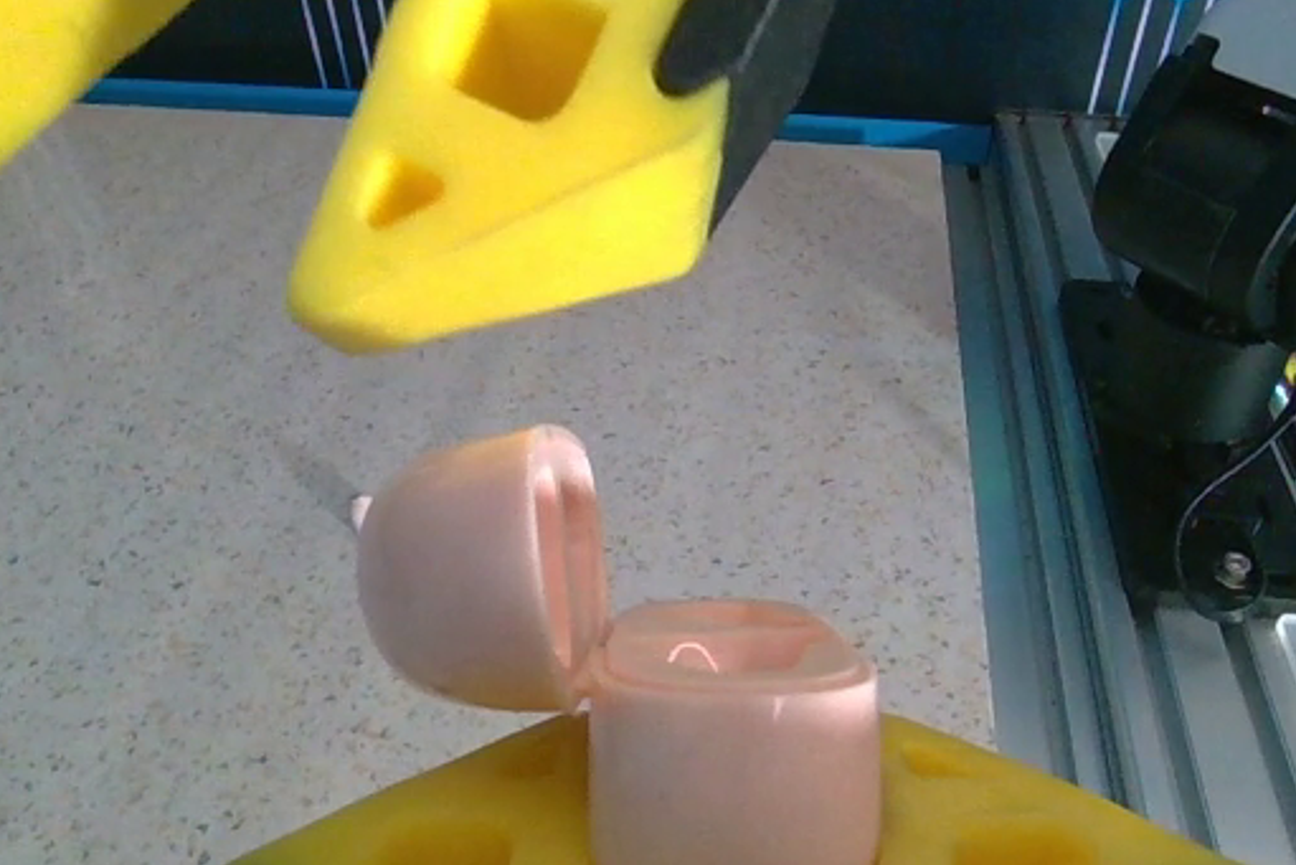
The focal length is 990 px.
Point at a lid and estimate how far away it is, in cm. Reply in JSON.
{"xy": [483, 541], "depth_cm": 6.3}
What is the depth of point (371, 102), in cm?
7.3
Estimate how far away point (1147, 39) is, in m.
0.611
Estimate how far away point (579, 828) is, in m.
0.068
